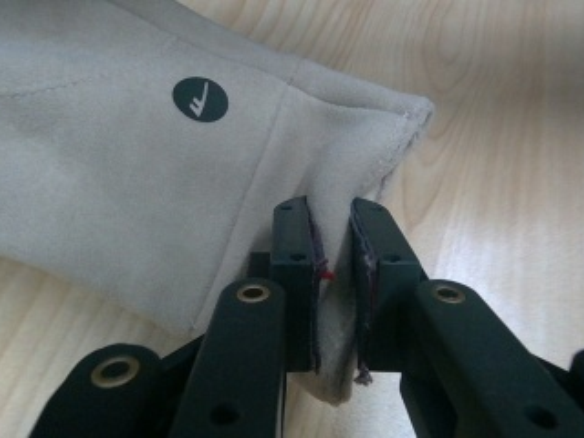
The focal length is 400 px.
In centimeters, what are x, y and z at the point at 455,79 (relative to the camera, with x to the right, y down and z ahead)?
(8.0, -6.9, 19.4)

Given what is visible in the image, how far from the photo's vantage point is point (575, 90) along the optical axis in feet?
0.624

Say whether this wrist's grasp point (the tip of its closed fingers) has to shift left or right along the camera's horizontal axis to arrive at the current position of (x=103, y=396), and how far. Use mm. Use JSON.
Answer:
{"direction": "left", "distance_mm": 34}

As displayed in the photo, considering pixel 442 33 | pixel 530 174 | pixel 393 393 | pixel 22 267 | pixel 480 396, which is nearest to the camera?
pixel 480 396

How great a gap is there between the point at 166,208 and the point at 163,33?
91 mm

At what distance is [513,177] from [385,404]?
4.22 inches

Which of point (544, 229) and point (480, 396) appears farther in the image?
point (544, 229)

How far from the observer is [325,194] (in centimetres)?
11.6

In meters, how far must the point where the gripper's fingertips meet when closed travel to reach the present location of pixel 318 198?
0.014

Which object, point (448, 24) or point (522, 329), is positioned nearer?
point (522, 329)

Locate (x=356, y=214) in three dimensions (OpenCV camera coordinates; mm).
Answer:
(16, -1, 100)

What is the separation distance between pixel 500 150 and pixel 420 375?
135 millimetres

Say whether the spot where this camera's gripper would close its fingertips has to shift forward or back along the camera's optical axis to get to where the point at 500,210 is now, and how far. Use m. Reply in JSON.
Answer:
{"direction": "forward", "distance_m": 0.045}

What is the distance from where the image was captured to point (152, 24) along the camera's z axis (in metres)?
0.180

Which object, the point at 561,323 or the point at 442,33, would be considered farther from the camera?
the point at 442,33

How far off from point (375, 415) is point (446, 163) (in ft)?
0.345

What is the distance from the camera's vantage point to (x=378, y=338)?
0.261 feet

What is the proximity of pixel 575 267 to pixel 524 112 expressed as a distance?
7.7 centimetres

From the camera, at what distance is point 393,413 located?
0.123 metres

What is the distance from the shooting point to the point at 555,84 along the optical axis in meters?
0.192

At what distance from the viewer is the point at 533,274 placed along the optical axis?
0.145 metres

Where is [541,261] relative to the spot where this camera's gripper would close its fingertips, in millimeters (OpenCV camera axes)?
(84, 8, 34)

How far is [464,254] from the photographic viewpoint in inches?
5.87

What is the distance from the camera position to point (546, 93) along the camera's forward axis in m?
0.189

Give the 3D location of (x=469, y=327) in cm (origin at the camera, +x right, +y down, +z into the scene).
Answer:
(2.8, 1.7, 6.3)

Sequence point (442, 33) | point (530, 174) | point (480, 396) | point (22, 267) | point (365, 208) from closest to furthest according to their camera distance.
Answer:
1. point (480, 396)
2. point (365, 208)
3. point (22, 267)
4. point (530, 174)
5. point (442, 33)

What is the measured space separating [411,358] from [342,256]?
0.097ft
